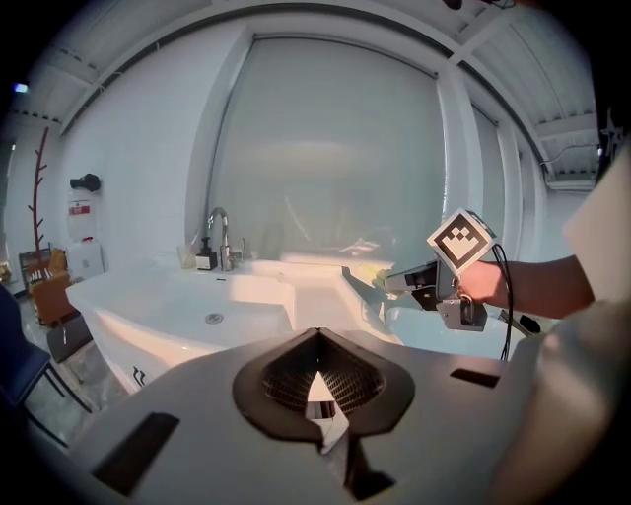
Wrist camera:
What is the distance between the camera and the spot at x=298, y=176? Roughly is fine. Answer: 76 centimetres
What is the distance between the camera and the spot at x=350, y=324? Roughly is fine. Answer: 35 centimetres
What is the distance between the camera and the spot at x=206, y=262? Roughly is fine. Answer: 55 centimetres
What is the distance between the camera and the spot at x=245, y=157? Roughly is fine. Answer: 72 centimetres
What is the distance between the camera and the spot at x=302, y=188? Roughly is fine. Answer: 77 centimetres
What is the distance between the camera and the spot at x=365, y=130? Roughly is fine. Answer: 75 centimetres
